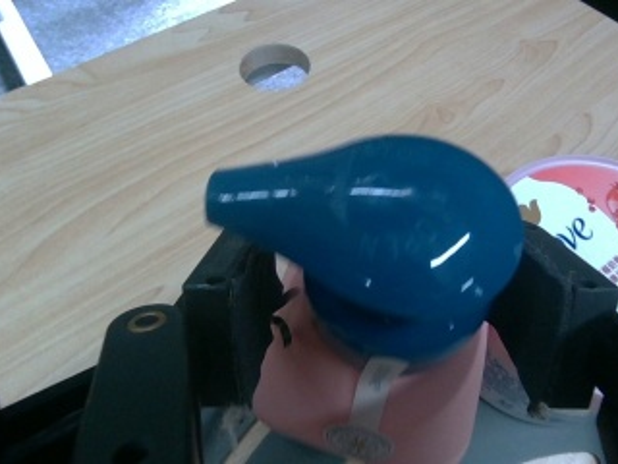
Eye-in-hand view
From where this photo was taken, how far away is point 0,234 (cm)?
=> Close to 24.2 cm.
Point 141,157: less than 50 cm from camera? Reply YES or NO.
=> YES
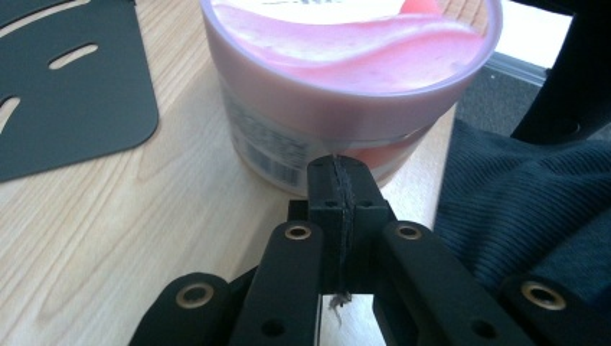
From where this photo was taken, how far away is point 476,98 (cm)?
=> Close to 101.3 cm.
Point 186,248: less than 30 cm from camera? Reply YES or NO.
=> YES
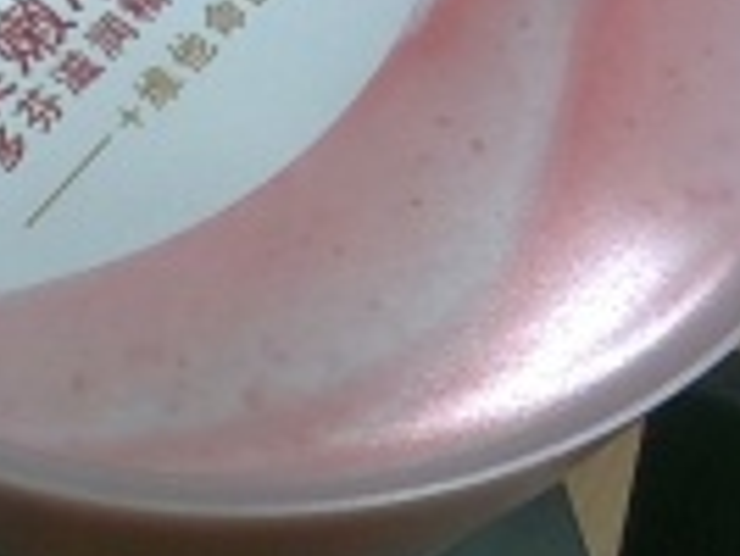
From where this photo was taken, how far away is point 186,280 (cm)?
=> Close to 6.8 cm.
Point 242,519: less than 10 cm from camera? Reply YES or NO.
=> YES
